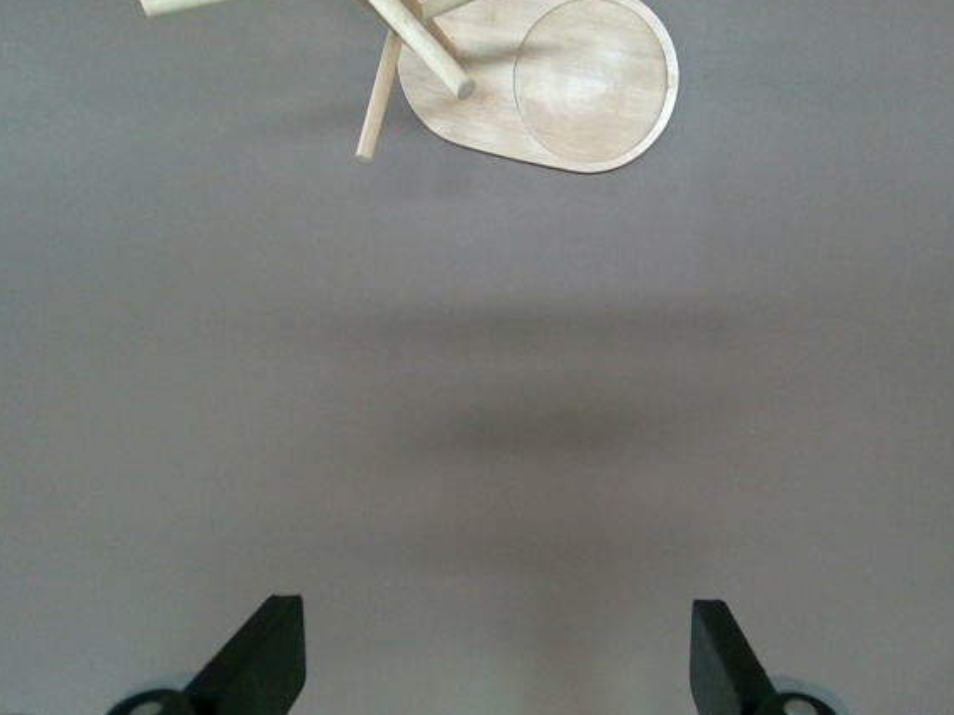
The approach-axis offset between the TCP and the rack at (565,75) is 365 mm.
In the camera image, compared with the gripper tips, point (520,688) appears lower.
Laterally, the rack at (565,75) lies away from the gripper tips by 27 mm right.
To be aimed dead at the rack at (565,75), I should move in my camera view up.
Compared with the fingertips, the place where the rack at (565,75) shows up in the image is higher.
